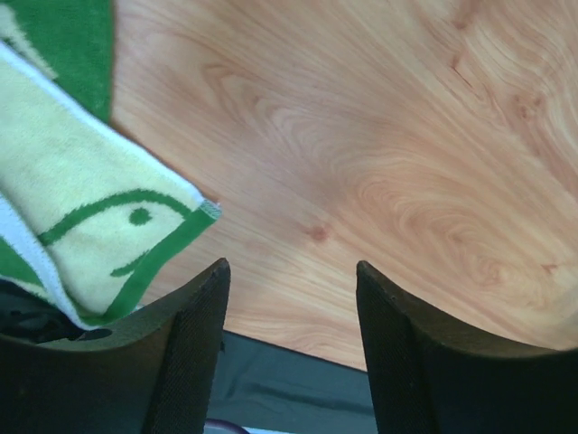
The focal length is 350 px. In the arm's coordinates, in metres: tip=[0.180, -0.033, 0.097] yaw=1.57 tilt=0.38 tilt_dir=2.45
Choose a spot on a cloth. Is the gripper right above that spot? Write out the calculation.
Cloth: at (107, 212)
Going straight down, the gripper lands at: (258, 176)
Offset right in the picture ≈ -0.090 m
Offset up in the picture ≈ -0.007 m
Picture right, in the arm's axes = (cos(yaw), sin(yaw)) = (cos(1.57), sin(1.57)) = (0.001, 1.000)
Picture up, in the arm's axes = (-sin(yaw), cos(yaw)) = (-1.000, 0.001)
Move = offset right * picture right + offset up * picture up = -0.090 * (0.001, 1.000) + (-0.007) * (-1.000, 0.001) = (0.007, -0.090) m
New position = tip + move = (0.180, -0.033) + (0.007, -0.090) = (0.187, -0.123) m
Length of the move = sqrt(0.007^2 + (-0.090)^2) = 0.090 m
Lined up (within 0.02 m)? 0.090 >= 0.02, so no
